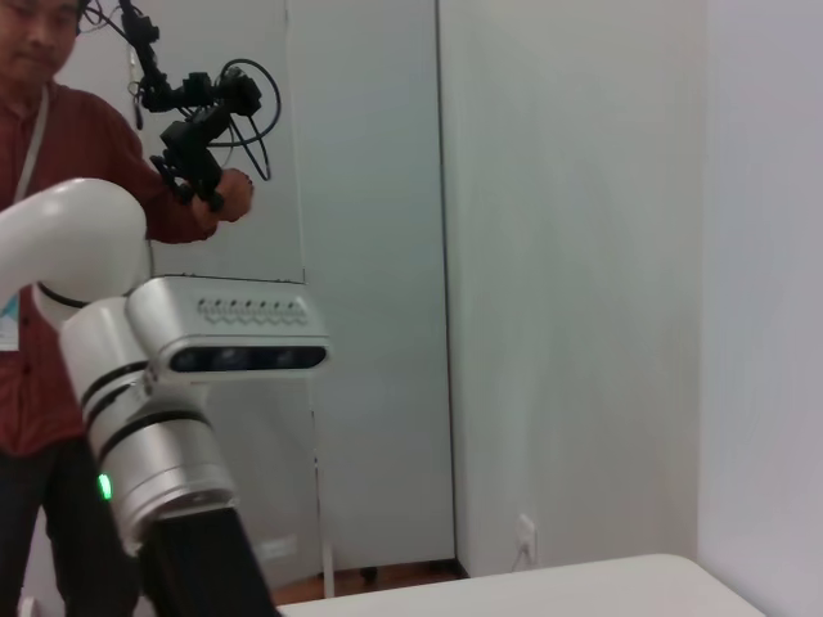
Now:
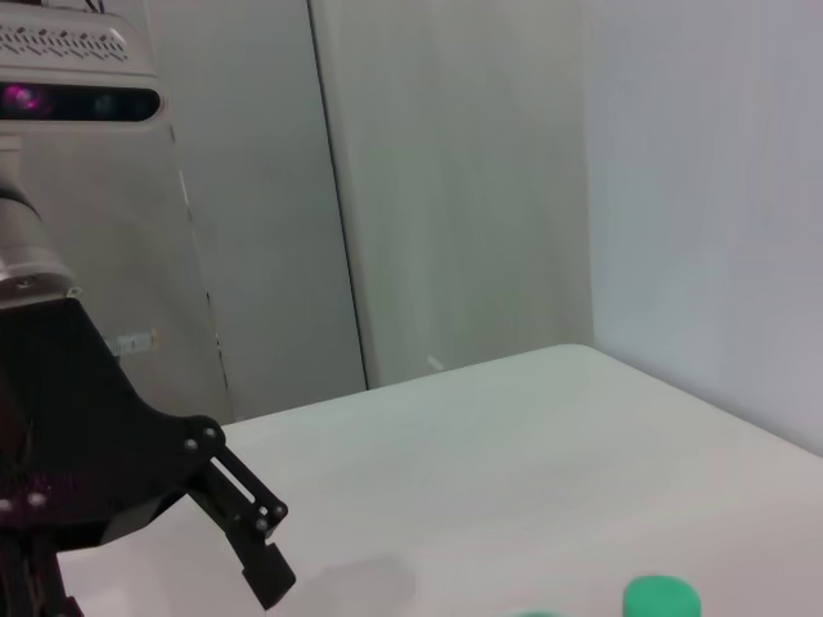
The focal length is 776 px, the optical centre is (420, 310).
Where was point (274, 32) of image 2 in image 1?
[405, 184]
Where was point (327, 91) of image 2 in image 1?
[447, 240]
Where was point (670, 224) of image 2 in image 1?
[779, 452]
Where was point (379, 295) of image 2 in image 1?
[478, 438]
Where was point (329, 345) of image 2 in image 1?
[423, 480]
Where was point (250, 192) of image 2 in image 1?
[365, 325]
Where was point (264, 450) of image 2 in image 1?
out of view
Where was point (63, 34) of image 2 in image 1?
[262, 304]
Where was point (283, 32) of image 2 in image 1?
[413, 185]
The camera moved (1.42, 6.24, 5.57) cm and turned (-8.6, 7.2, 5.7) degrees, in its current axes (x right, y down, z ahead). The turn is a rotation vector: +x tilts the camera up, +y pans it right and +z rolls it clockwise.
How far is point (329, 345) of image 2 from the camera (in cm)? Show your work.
Match in image 1: (423, 480)
Lens distortion: small
Without the rotation = (423, 480) rotated by (8.6, -7.2, -5.7) degrees = (337, 365)
Shift in y = 365 - 345 = 20 px
Pixels from centre = 365 - 310 = 55 px
Depth = (focal length * move down - pixels from centre * move ahead) / shift = (776 * 6.24 - 55 * 5.57) / 20 = (4842.24 - 306.35) / 20 = 4535.89 / 20 = 226.8 cm
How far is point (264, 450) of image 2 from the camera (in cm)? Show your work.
Match in image 1: out of view, so can't triangulate
Depth: about 64.4 cm
